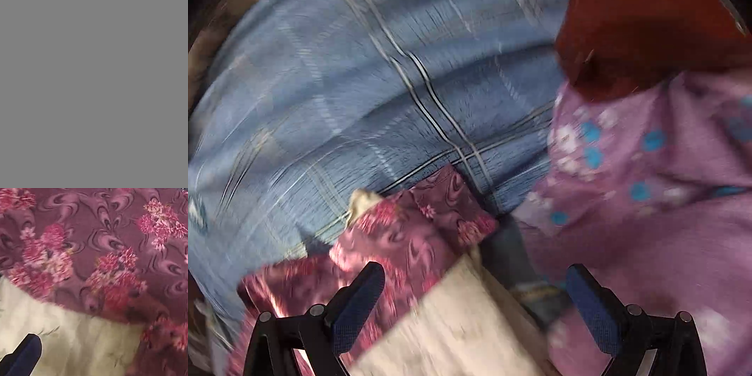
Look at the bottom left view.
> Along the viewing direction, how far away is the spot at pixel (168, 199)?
Its depth is about 15.3 cm.
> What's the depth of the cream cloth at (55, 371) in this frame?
The camera is 12.1 cm from the cream cloth at (55, 371).
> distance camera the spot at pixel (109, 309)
Depth: 14.0 cm.
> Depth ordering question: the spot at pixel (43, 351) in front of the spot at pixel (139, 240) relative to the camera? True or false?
True.
